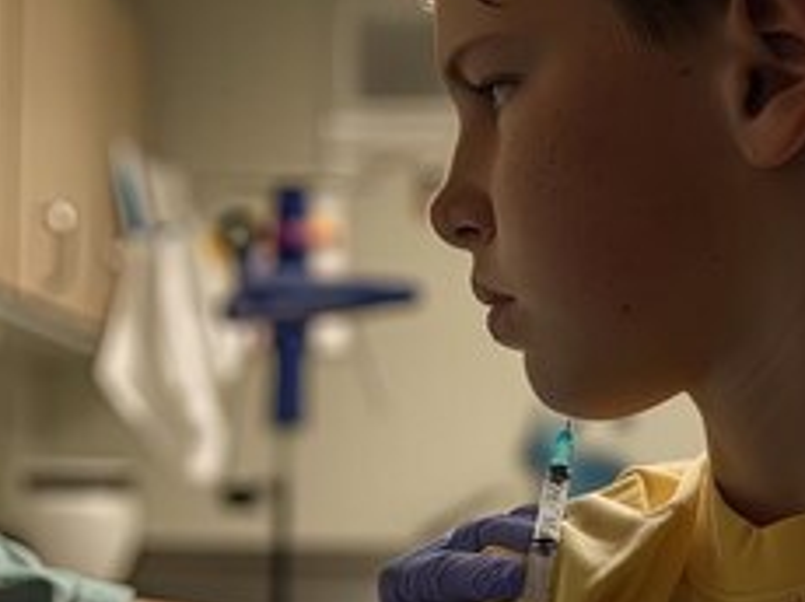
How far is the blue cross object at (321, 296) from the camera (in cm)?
193.0
